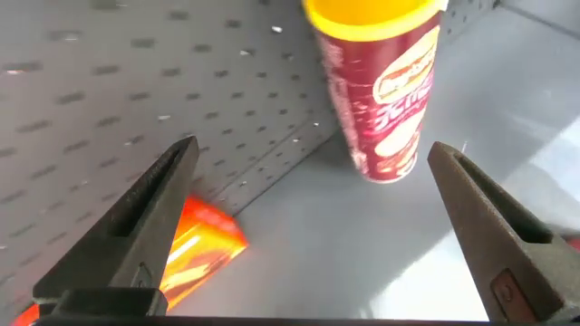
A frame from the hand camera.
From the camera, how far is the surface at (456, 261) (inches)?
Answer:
Roughly 10 inches
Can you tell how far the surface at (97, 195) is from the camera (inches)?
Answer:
Roughly 9 inches
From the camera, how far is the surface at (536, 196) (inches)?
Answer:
Roughly 10 inches
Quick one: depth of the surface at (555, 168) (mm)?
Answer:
Roughly 271 millimetres
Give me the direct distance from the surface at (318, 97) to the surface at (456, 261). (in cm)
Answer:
Roughly 20 centimetres
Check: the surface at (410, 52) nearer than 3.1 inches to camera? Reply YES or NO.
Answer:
NO
